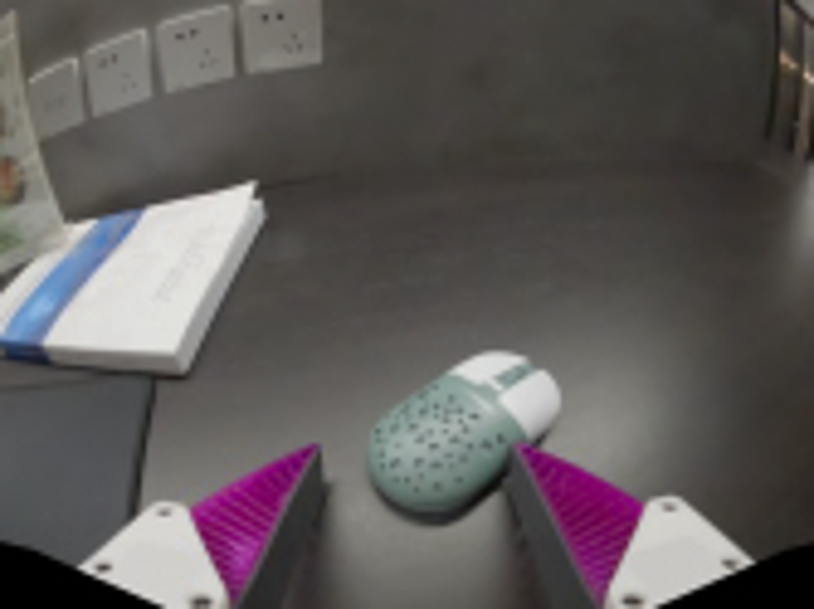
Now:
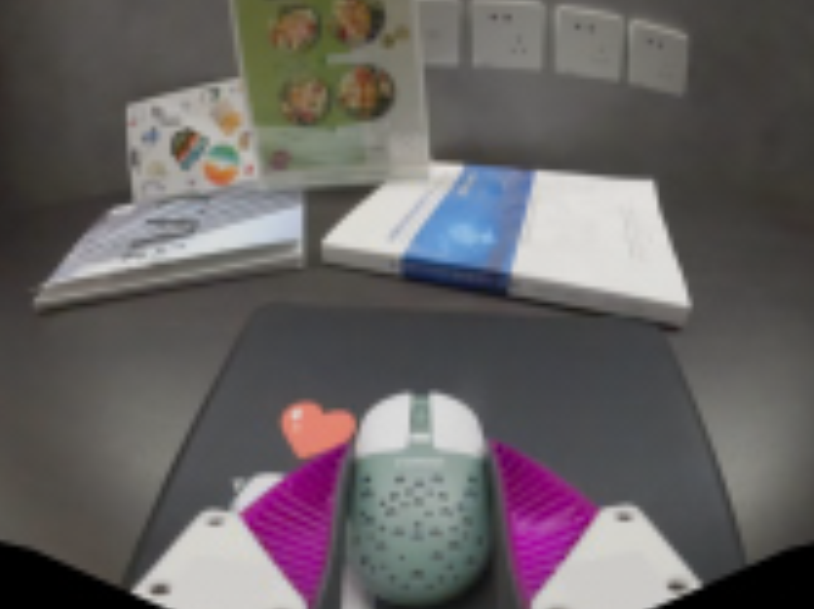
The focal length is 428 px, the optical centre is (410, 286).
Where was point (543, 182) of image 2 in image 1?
[147, 219]
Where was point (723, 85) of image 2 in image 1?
[385, 31]
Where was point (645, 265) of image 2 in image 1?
[164, 306]
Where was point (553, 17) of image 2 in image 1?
[156, 37]
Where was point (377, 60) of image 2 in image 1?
[9, 151]
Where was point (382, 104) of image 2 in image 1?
[20, 188]
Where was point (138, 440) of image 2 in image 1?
out of view
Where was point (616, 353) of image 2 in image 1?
[93, 419]
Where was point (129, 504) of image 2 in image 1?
out of view
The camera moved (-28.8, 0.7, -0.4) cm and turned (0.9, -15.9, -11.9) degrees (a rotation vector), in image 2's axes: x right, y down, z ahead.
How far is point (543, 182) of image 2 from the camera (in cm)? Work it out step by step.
Match in image 1: (147, 219)
Lens distortion: too large to triangulate
Depth by eye ≈ 44.4 cm
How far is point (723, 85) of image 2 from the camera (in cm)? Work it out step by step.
Match in image 1: (385, 31)
Lens distortion: too large to triangulate
Depth by eye ≈ 41.6 cm
